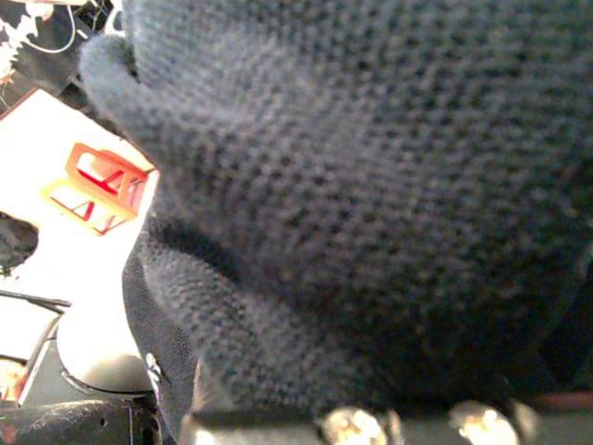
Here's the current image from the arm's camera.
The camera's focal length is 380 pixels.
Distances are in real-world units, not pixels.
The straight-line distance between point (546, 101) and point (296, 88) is 39 millimetres.
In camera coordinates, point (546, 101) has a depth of 57 millimetres.
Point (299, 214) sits 64 millimetres from the camera.
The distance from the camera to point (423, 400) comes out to 78 millimetres.
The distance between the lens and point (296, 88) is 64 millimetres.
